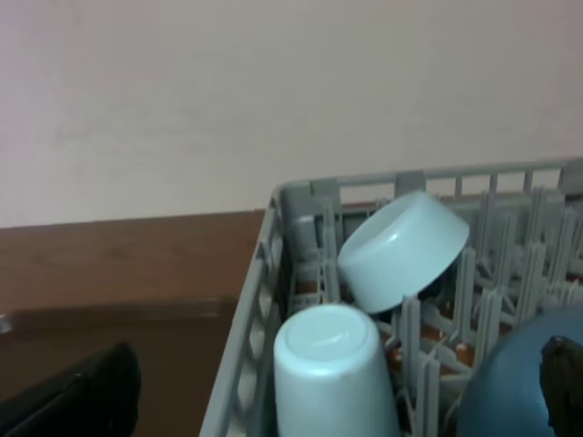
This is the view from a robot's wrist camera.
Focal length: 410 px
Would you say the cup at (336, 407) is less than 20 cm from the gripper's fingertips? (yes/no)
yes

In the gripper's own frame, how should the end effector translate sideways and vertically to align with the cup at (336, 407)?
right 0.2 cm, down 9.6 cm

